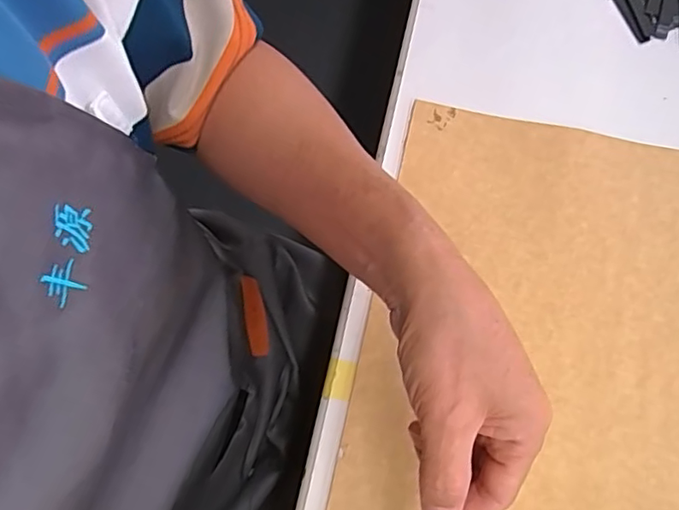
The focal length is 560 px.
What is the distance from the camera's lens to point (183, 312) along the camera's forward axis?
31.9cm

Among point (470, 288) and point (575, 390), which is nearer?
point (470, 288)

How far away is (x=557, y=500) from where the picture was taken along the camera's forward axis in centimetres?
31.5

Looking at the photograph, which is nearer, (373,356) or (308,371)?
(373,356)

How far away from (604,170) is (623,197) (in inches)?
0.92

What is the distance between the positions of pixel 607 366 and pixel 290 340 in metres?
0.278

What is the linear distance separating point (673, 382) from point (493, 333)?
179 mm

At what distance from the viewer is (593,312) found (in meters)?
0.344

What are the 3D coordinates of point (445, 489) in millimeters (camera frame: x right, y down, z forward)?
(46, 98, 227)

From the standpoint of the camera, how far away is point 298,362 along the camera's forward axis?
0.514 meters

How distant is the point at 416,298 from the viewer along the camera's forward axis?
9.46 inches

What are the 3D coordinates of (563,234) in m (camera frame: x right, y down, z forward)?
(0.154, -0.014, 0.363)

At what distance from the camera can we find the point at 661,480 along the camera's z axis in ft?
1.018

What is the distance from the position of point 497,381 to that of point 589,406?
0.143 metres

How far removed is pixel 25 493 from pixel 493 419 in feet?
0.596

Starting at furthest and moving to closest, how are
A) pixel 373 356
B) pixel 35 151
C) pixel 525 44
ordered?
pixel 525 44 > pixel 373 356 > pixel 35 151

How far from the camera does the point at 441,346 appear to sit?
227 mm

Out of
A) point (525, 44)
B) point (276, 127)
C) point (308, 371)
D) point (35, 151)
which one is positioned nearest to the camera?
point (35, 151)

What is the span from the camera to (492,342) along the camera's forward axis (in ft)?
0.754

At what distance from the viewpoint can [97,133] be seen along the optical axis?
25.7cm

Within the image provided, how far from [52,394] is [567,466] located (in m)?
0.272

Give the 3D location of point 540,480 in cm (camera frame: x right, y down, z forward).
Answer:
(12.3, 13.6, 31.9)

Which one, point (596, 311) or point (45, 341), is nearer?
point (45, 341)
